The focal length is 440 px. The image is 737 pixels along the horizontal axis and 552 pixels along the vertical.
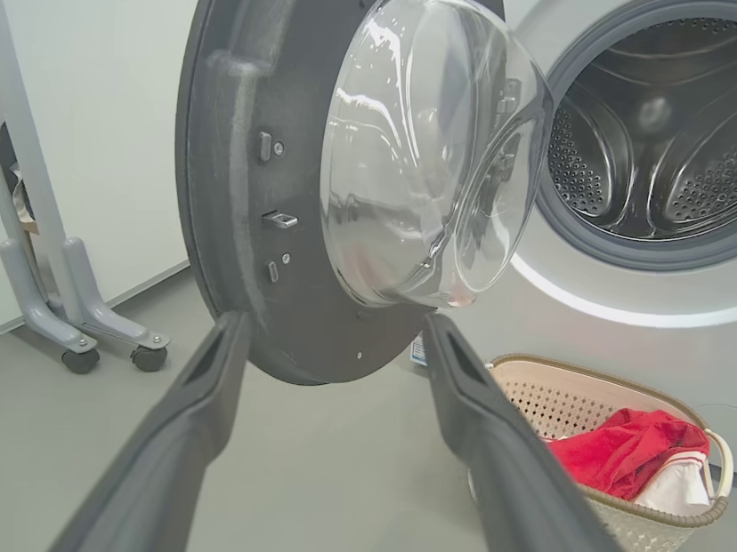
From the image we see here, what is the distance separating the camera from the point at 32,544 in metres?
0.494

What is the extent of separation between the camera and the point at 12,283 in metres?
0.834

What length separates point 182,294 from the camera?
1.056 metres

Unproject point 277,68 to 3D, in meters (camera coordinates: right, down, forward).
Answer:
(-0.049, -0.111, 0.227)

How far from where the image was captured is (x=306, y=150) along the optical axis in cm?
26.4

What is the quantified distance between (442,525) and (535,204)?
433 millimetres

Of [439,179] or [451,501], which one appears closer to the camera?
[439,179]

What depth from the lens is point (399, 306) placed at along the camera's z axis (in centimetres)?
44.7

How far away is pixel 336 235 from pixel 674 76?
0.694 metres

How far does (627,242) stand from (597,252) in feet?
0.122

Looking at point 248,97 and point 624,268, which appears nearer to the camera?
point 248,97

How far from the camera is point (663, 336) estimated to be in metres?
0.588

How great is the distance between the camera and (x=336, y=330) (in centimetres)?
36.0

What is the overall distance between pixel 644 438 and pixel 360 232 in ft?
1.549

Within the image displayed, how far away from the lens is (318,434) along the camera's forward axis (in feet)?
2.229

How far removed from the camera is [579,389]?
64.9cm

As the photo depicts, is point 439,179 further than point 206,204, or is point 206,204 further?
point 439,179

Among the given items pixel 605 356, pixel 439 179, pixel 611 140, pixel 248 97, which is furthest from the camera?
pixel 611 140

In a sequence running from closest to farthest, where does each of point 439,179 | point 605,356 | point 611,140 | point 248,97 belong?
1. point 248,97
2. point 439,179
3. point 605,356
4. point 611,140

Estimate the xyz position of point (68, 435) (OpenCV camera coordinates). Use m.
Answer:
(-0.441, 0.236, 0.624)

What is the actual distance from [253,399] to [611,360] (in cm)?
54.5

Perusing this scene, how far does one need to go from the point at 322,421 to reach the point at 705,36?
813 mm

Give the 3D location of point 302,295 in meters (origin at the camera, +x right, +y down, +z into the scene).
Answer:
(-0.047, 0.014, 0.307)
